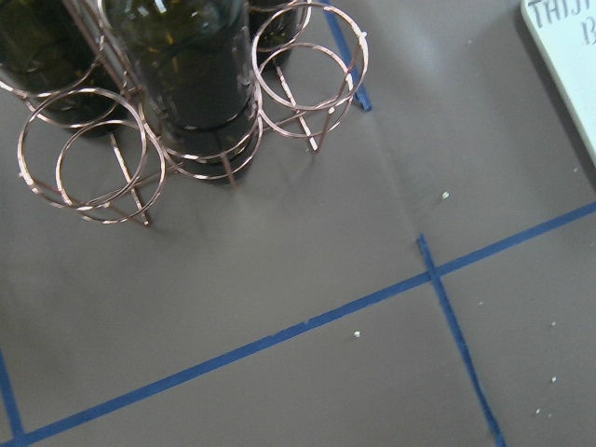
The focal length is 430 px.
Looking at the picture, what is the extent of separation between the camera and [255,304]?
15.94 inches

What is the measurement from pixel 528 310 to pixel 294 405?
0.25m

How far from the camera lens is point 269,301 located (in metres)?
0.41

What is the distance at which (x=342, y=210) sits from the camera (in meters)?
0.42

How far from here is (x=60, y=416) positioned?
376 millimetres

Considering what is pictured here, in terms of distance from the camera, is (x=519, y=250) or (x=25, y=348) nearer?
(x=25, y=348)

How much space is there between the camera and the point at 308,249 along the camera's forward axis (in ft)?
1.37

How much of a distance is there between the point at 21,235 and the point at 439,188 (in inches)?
15.73

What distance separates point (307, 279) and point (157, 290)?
0.457 feet

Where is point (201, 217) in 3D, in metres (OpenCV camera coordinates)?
(-0.092, -0.008, 0.412)

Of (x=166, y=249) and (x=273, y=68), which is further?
(x=273, y=68)

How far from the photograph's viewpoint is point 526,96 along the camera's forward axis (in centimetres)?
45.9

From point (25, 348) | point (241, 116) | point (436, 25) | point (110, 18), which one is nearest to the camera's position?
point (110, 18)

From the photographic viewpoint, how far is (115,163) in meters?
0.41

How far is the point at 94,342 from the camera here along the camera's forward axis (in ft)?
1.27

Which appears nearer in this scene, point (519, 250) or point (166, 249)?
point (166, 249)

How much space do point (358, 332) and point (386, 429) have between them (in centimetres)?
9.1

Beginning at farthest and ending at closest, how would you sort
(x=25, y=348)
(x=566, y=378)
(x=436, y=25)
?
1. (x=436, y=25)
2. (x=566, y=378)
3. (x=25, y=348)

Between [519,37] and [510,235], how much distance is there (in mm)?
218

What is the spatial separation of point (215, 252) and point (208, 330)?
71 millimetres

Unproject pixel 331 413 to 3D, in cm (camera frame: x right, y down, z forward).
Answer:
(3.1, 17.1, 39.7)

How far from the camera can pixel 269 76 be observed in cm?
43.8

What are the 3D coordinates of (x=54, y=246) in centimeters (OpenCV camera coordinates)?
(-22.4, 1.9, 39.7)
